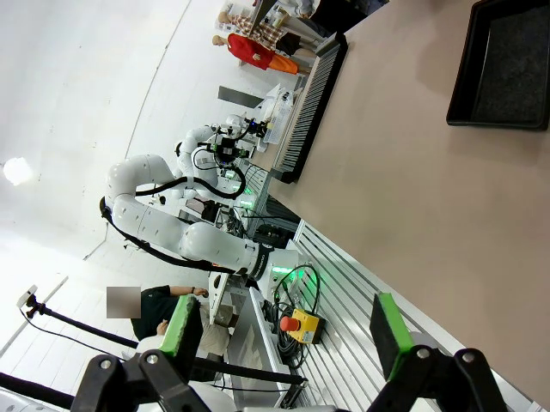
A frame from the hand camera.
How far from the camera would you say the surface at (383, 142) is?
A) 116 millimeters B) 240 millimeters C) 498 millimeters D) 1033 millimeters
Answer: C) 498 millimeters
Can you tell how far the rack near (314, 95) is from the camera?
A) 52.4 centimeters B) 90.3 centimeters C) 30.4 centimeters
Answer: B) 90.3 centimeters
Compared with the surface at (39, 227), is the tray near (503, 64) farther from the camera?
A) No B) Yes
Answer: A) No
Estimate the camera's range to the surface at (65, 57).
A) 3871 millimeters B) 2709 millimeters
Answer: A) 3871 millimeters
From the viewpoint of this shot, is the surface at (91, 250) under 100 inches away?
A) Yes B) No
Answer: B) No
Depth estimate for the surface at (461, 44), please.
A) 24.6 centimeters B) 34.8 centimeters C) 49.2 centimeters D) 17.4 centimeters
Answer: B) 34.8 centimeters
